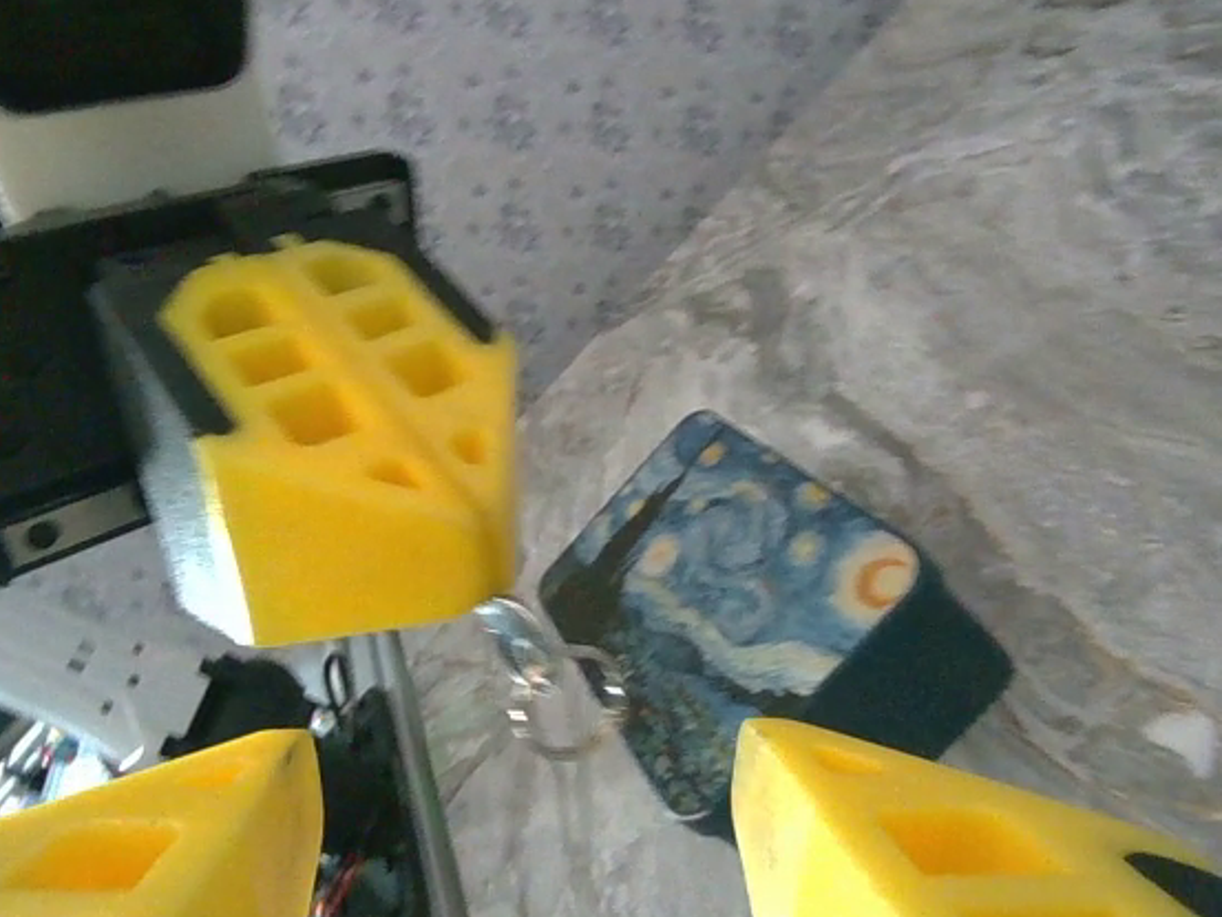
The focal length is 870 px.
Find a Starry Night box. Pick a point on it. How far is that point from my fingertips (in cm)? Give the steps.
Where the fingertips would meet: at (527, 765), depth ≈ 9.3 cm
Starry Night box: at (748, 593), depth ≈ 33.8 cm
Forward = object depth - fingertip depth = 33.8 - 9.3 = 24.5 cm
Right of the fingertips ≈ 8.9 cm
Down from the fingertips ≈ 2.5 cm
Total distance = sqrt(forward^2 + right^2 + down^2) = sqrt(24.5^2 + 8.9^2 + 2.5^2) = 26.2 cm
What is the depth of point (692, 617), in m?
0.351
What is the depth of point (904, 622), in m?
0.289
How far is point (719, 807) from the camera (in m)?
0.293
